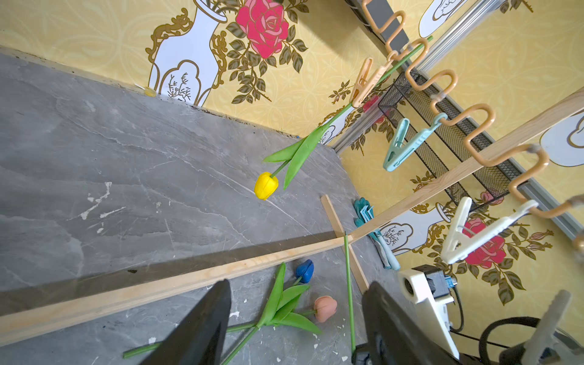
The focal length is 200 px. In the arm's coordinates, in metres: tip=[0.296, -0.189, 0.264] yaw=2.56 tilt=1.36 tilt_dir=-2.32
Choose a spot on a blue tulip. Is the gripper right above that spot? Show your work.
Blue tulip: pixel (305, 271)
Going straight down, the gripper lands: below the image
Gap right in the image: about 0.194 m
Gap up in the image: about 0.142 m
Image right, in the arm's axes = (cos(yaw), sin(yaw)) = (cos(2.56), sin(2.56)) = (-0.836, 0.549)
Image up, in the arm's axes = (-sin(yaw), cos(yaw)) = (-0.549, -0.836)
Move = gap right * image right + gap up * image up = 0.194 * (-0.836, 0.549) + 0.142 * (-0.549, -0.836) = (-0.240, -0.012) m
New position = tip + move = (0.296, -0.189) + (-0.240, -0.012) = (0.056, -0.201) m
Length of the move = sqrt((-0.240)^2 + (-0.012)^2) = 0.240 m
Lined up (within 0.02 m)? 0.240 >= 0.02, so no
